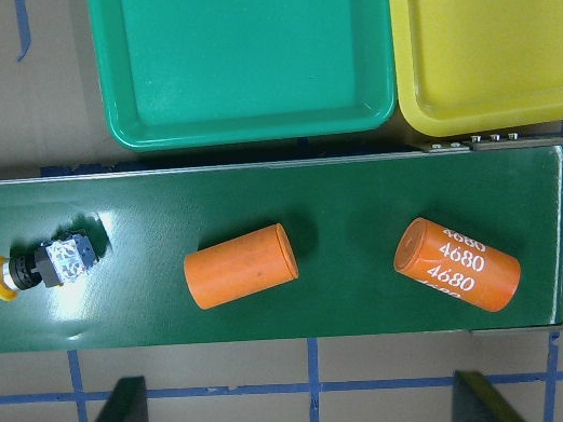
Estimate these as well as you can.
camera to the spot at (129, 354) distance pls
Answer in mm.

around 509mm

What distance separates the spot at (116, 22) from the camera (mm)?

around 427mm

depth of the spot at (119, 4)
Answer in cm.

around 42.8cm

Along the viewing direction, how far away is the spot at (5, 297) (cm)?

around 41.1cm

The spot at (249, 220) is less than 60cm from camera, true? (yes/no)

yes

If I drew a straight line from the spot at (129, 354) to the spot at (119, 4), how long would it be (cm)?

around 33.6cm

